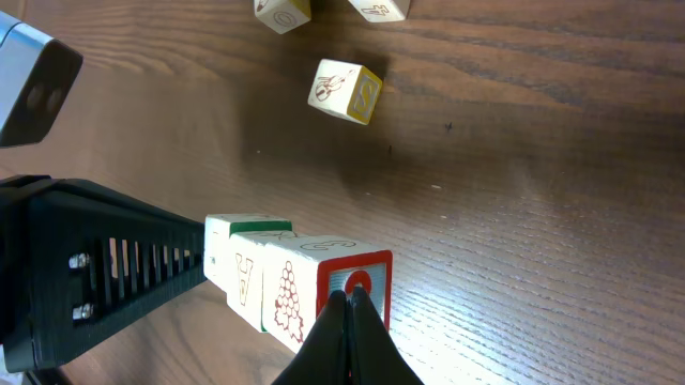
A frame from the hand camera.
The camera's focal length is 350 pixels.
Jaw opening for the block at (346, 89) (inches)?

Best guess: 1.6 in.

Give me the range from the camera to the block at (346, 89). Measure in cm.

Somewhere near 20.2 cm.

